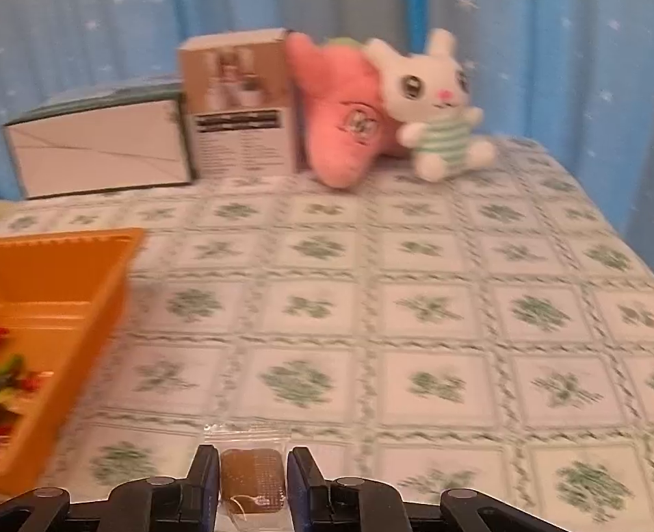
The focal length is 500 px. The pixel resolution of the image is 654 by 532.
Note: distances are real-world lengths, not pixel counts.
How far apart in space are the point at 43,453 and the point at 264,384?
0.164 meters

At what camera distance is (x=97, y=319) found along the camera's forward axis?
1.092ft

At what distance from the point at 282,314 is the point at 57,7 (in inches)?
37.43

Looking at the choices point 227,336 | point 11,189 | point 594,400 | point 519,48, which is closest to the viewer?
point 594,400

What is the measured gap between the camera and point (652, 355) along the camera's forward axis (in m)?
0.363

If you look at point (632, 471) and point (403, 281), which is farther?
point (403, 281)

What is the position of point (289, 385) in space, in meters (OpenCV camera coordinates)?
(-0.026, 0.084, 0.355)

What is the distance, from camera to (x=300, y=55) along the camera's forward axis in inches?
23.62

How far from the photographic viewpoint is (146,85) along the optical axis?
683 millimetres

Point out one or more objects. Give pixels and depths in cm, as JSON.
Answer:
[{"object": "wrapped snack", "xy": [252, 476], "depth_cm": 12.1}]

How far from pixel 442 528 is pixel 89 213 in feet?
2.072

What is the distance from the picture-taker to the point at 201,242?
1.720ft

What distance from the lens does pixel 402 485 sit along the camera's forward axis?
282mm

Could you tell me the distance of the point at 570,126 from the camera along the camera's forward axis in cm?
80.3

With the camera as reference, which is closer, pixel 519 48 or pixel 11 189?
pixel 519 48

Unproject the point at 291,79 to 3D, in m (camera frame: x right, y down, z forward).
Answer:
(-0.039, -0.239, 0.622)

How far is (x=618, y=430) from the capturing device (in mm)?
304

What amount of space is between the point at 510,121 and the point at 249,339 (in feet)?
2.033
